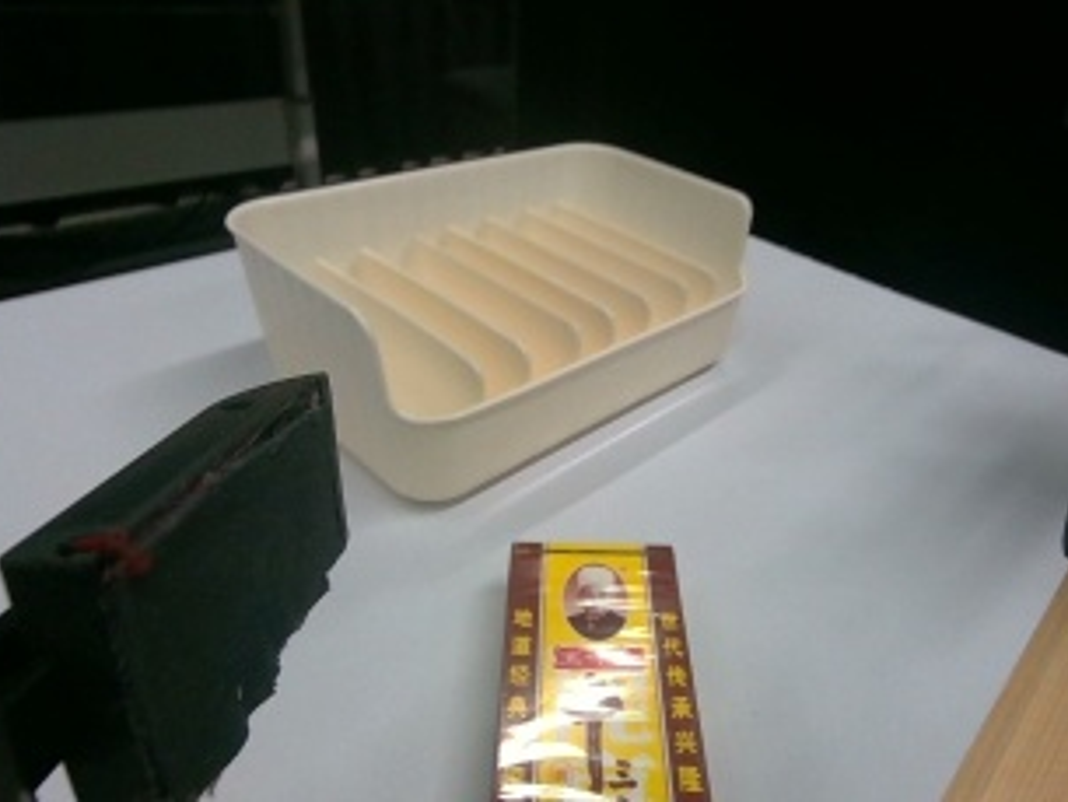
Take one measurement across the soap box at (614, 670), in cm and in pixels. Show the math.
Actual size ≈ 5.8 cm
Edges: (502, 670), (691, 670)
Size in pixels = 691 − 502 = 189 px
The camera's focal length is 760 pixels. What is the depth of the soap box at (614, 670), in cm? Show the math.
Distance from the camera = focal length × actual size / size in pixels = 760 × 5.8 / 189 = 23.3 cm
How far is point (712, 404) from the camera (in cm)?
40.6
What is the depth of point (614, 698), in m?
0.223
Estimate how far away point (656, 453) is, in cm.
36.5
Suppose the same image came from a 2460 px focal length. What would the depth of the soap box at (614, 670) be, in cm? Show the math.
Distance from the camera = focal length × actual size / size in pixels = 2460 × 5.8 / 189 = 75.5 cm
